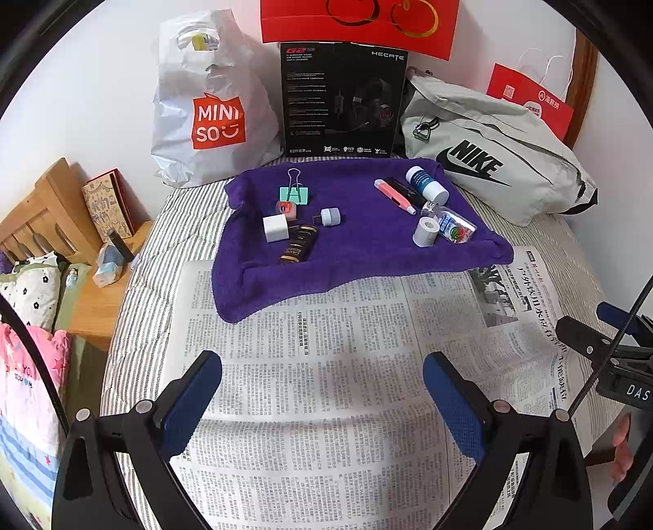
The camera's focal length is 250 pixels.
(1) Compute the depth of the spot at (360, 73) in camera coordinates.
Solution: 29.9 cm
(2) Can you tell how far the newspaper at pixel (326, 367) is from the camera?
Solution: 22.8 cm
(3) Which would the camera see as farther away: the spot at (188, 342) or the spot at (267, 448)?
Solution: The spot at (188, 342)
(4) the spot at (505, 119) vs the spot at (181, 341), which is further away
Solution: The spot at (505, 119)
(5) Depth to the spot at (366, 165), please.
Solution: 37.7 cm
